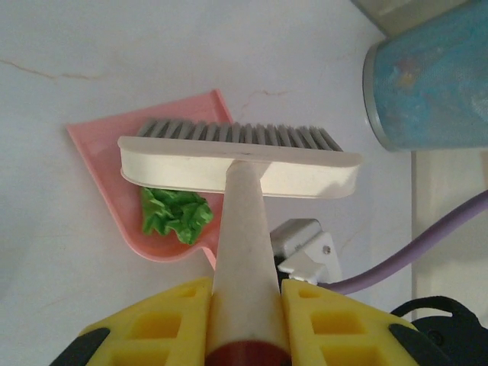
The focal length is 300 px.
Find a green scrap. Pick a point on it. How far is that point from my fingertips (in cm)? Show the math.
Where the fingertips would meet: at (249, 294), depth ≈ 9.4 cm
Green scrap: at (174, 215), depth ≈ 24.4 cm
Ahead = object depth − fingertip depth = 24.4 − 9.4 = 15.0 cm
Right of the fingertips ≈ -5.8 cm
Down from the fingertips ≈ -0.8 cm
Distance = √(ahead² + right² + down²) = √(15.0² + (-5.8)² + (-0.8)²) = 16.1 cm
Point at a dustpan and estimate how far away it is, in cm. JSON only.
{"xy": [99, 149], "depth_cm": 23.2}
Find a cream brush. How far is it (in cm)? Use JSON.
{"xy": [236, 164], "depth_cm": 17.4}
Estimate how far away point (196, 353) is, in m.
0.061
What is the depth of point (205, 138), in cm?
21.5
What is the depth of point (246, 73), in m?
0.339
